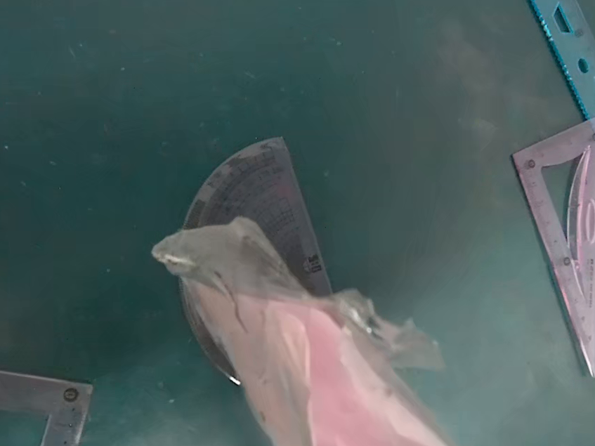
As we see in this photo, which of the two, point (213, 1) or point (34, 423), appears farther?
point (213, 1)

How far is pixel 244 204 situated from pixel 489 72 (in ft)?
0.46

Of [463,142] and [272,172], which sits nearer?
[272,172]

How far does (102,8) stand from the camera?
175mm

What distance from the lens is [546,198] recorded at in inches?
9.23

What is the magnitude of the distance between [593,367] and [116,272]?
23.0 cm

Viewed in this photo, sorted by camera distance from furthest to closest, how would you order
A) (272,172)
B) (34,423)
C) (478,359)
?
(478,359), (272,172), (34,423)

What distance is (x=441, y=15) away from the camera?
227 mm

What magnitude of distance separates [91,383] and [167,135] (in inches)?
3.31

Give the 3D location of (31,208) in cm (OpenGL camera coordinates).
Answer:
(-8.6, 0.4, -15.8)

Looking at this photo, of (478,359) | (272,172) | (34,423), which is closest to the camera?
(34,423)

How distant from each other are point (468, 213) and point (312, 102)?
8.6 centimetres

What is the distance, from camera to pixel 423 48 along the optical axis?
221 mm

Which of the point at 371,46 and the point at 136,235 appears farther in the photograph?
the point at 371,46

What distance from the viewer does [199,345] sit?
0.17 meters

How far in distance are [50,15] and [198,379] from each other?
127mm

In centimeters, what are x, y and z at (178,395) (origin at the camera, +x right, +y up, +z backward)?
(-4.1, -5.7, -16.4)

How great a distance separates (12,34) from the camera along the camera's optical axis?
0.16 metres

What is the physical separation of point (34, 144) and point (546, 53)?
24.1cm

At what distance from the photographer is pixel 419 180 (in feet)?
0.69

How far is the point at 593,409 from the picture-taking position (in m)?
0.23

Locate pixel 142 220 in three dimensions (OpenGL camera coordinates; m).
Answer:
(-0.054, 0.000, -0.169)

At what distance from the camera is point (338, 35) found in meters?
0.21
